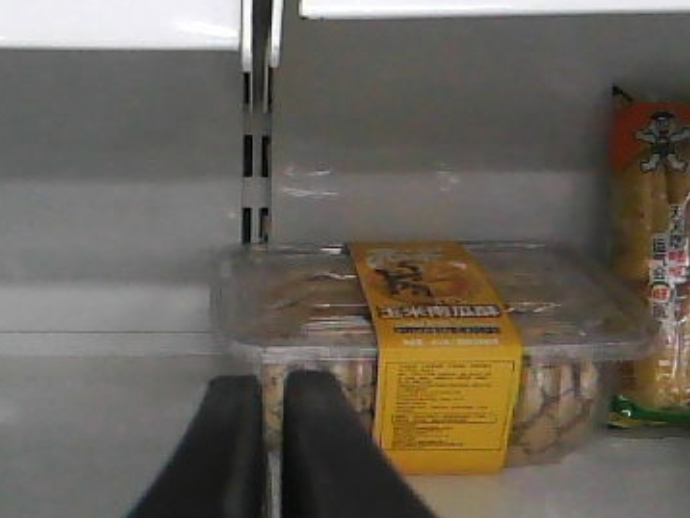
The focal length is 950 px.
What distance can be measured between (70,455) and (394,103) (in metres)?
0.292

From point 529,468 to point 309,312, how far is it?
5.91 inches

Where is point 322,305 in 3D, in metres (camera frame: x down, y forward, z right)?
(0.026, 0.541, -0.012)

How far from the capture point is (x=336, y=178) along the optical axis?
627 millimetres

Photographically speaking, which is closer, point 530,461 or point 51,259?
point 530,461

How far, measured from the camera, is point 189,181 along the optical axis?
0.621 m

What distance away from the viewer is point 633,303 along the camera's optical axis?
562mm

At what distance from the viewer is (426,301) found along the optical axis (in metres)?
0.539

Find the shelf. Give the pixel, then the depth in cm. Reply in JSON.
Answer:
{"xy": [577, 486], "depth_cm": 54.3}

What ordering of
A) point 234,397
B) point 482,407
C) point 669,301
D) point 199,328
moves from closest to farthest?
point 234,397 → point 482,407 → point 669,301 → point 199,328

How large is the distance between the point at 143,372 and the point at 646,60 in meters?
0.382

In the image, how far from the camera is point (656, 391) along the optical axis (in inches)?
23.32

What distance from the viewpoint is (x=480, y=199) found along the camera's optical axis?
64.1 cm

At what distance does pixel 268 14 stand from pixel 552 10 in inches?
2.82

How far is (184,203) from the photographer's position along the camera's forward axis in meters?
0.626

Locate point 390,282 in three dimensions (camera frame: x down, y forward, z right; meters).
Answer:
(0.013, 0.561, 0.026)

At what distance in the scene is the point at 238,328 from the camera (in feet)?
1.695

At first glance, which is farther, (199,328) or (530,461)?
(199,328)
